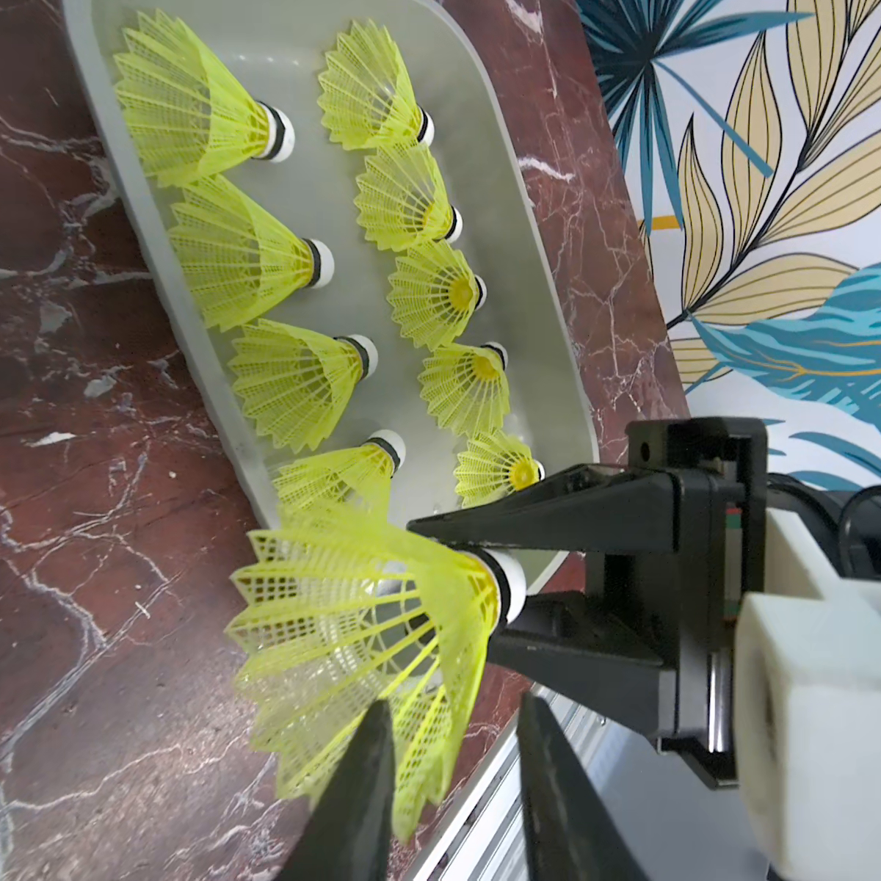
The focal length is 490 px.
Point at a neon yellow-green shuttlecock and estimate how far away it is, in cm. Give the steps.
Pixel: (298, 371)
Edges: (288, 447), (308, 330)
Size in the image = sqrt((308 - 288)^2 + (447 - 330)^2) = 119 px
Actual size ≈ 6.0 cm
Distance from the camera = focal length * actual size / size in the image = 490 * 6.0 / 119 = 24.7 cm
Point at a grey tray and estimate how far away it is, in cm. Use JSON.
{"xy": [269, 38], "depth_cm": 28.1}
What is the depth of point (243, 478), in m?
0.203
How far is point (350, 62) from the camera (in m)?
0.309
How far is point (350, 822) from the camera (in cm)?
6.5
